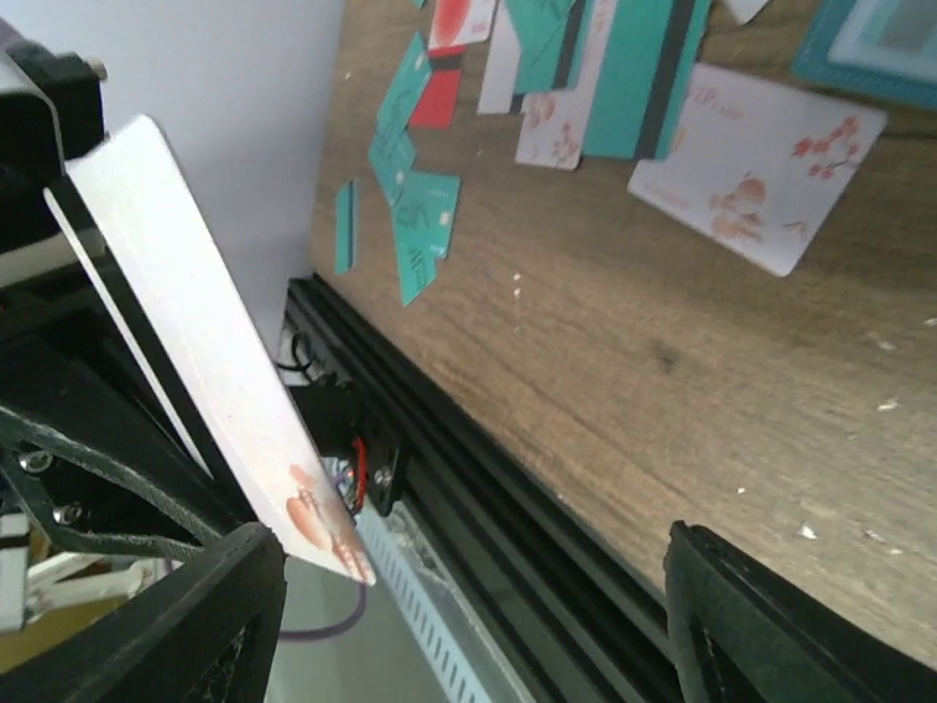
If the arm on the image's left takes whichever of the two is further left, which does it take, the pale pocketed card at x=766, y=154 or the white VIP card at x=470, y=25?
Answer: the white VIP card
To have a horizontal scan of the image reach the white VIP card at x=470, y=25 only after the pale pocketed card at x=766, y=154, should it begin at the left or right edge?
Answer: right
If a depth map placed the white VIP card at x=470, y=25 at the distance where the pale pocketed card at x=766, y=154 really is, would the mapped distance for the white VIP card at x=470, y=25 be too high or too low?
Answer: too low
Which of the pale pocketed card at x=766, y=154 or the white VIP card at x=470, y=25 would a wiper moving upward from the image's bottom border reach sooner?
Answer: the pale pocketed card
